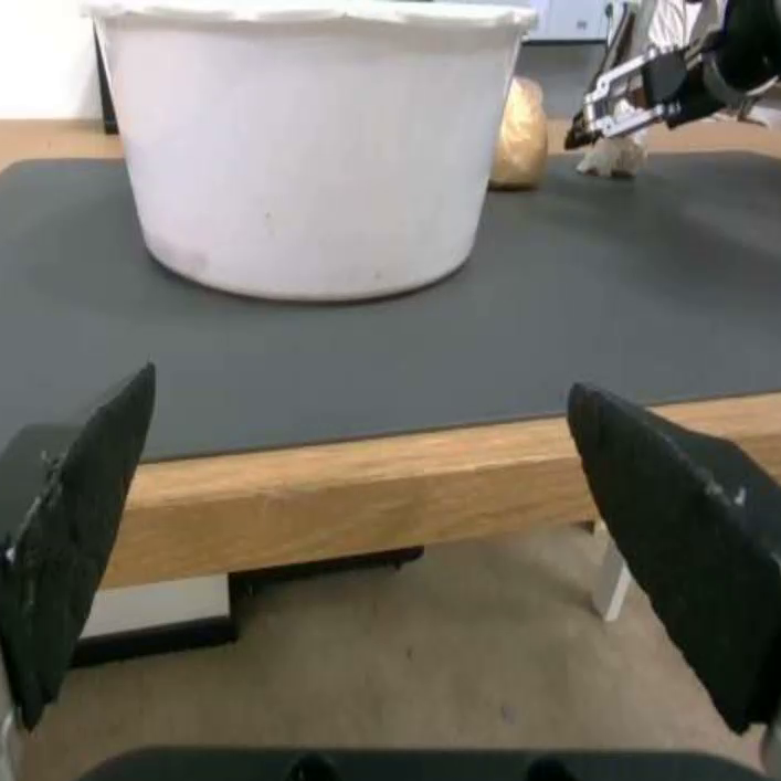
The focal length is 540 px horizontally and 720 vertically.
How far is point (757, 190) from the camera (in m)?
0.466
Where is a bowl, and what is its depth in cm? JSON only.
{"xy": [307, 144], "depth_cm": 22.1}
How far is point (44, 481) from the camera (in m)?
0.087
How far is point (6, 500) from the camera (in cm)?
8.4
